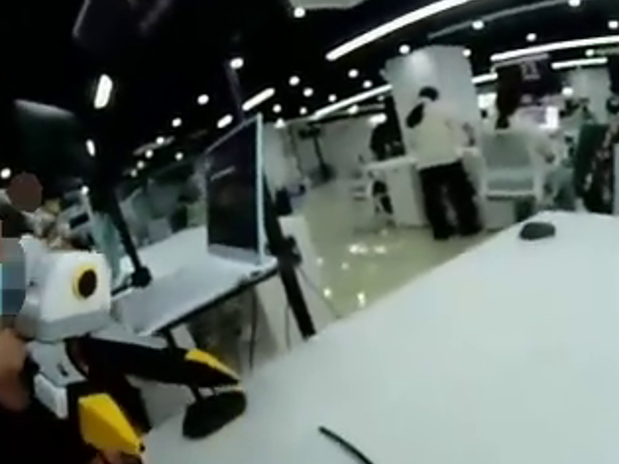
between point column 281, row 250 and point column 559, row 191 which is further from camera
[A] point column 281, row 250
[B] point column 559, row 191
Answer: B
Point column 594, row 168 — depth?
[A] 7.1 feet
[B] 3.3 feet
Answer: A
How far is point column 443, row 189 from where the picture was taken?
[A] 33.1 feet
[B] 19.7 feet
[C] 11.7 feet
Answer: C
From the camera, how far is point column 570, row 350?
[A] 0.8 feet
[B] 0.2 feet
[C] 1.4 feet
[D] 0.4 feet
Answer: C
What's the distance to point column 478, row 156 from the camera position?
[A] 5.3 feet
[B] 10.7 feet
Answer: B
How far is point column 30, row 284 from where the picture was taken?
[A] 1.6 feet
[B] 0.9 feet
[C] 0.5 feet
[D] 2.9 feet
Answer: B
